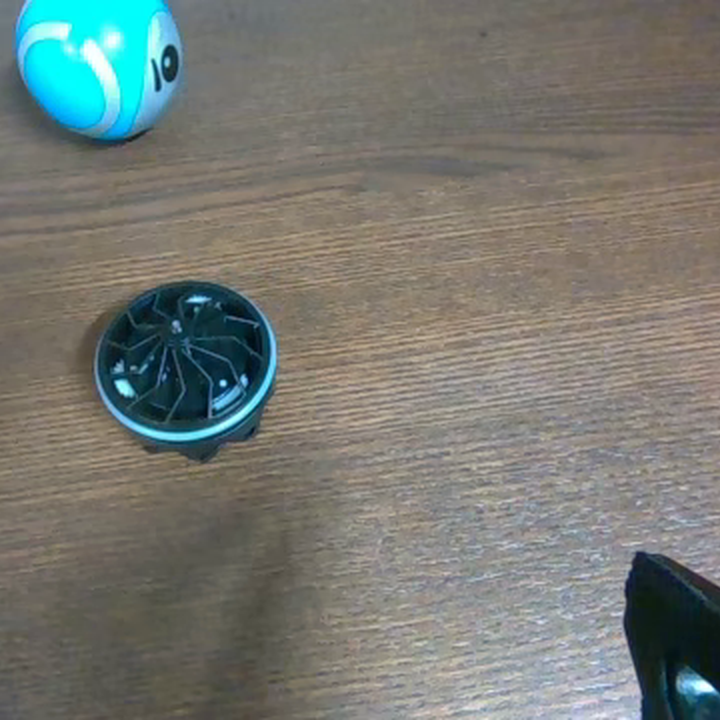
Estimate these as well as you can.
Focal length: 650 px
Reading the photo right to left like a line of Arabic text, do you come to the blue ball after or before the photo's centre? after
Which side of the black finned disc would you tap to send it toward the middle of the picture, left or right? left
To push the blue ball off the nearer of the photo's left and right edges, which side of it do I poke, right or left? right
